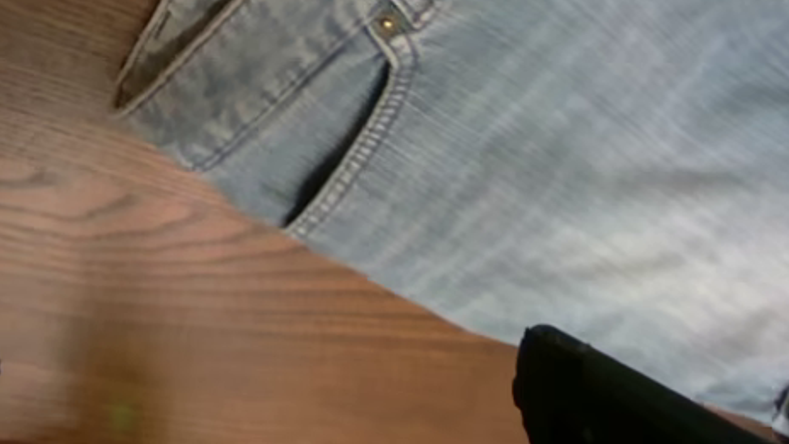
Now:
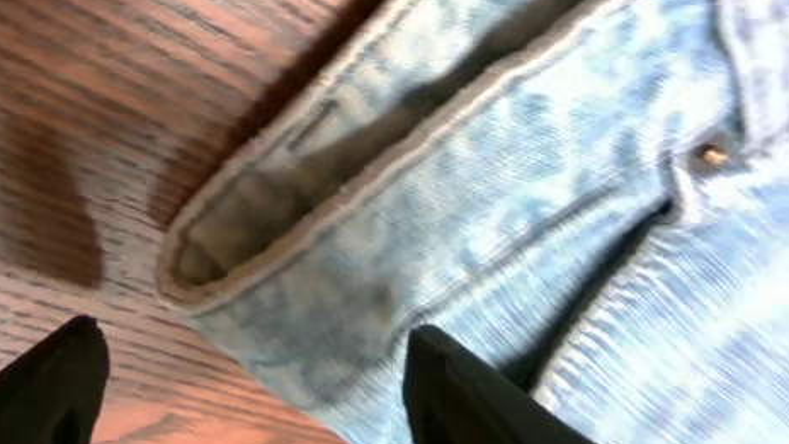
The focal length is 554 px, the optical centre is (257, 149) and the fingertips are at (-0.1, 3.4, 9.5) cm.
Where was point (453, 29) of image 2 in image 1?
out of view
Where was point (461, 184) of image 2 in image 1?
[239, 53]
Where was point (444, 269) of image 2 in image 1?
[253, 100]
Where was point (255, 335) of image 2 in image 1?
[150, 127]
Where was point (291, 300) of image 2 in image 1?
[162, 108]
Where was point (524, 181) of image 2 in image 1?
[277, 48]
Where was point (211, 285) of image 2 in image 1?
[126, 104]
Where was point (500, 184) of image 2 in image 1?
[263, 51]
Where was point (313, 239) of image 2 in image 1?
[165, 79]
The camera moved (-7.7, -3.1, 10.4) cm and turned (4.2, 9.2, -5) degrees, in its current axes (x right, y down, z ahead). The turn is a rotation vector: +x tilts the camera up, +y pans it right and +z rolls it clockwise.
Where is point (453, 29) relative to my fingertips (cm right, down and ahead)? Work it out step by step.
Match in image 1: out of view, so can't triangulate
Depth by eye ≈ 9.9 cm
Right of the camera = (x − centre x) × depth ÷ focal length = (453 − 257) × 9.9 ÷ 554 = 3.5 cm
Down from the camera = (y − centre y) × depth ÷ focal length = (29 − 149) × 9.9 ÷ 554 = -2.1 cm
From the fingertips = (right, down, depth) − fingertips = (3.5, -2.1, 9.9) − (-0.1, 3.4, 9.5) = (3.6, -5.5, 0.4) cm
If I closed now, would that point be between the fingertips? no
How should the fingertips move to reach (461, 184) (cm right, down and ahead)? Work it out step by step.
Match in image 1: (239, 53)
Lens distortion: small
Corrected for the turn = (239, 53) rotated by (-4.2, -9.2, 5) degrees = (156, 88)
Shift in x = 156 − 461 = -305 px
Pixels from centre = 156 − 257 = -101 px
Depth = (focal length × move right − pixels from centre × move ahead) ÷ shift = (554 × (-7.7) − (-101) × 10.4) ÷ (-305) = (-4265.8 − (-1050.4)) ÷ (-305) = -3215.4 ÷ (-305) = 10.5 cm
Right of the camera = (x − centre x) × depth ÷ focal length = (461 − 257) × 10.5 ÷ 554 = 3.9 cm
Down from the camera = (y − centre y) × depth ÷ focal length = (184 − 149) × 10.5 ÷ 554 = 0.7 cm
From the fingertips = (right, down, depth) − fingertips = (3.9, 0.7, 10.5) − (-0.1, 3.4, 9.5) = (4.0, -2.7, 1.0) cm
If I closed now, would that point be between the fingertips? no
